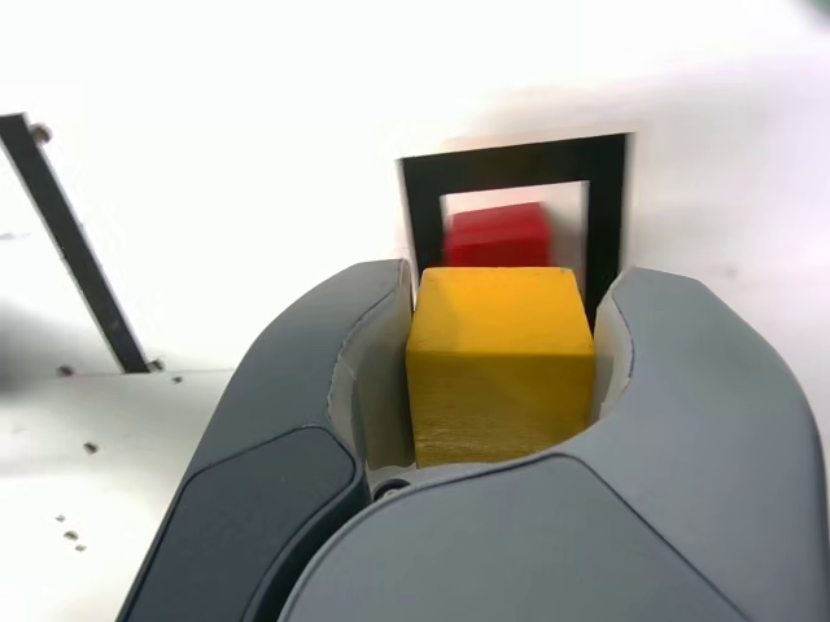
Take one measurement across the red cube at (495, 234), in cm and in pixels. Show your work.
True size ~ 4.1 cm
Edge pixels: (446, 234), (550, 234)
Size in pixels = 550 - 446 = 104 px
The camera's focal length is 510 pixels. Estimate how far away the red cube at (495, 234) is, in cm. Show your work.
Distance from the camera = focal length * true size / size in pixels = 510 * 4.1 / 104 = 20.1 cm
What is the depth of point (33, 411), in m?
0.337
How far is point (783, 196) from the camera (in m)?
0.209
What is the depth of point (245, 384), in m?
0.085
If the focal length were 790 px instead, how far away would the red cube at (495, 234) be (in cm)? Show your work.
Distance from the camera = focal length * true size / size in pixels = 790 * 4.1 / 104 = 31.1 cm
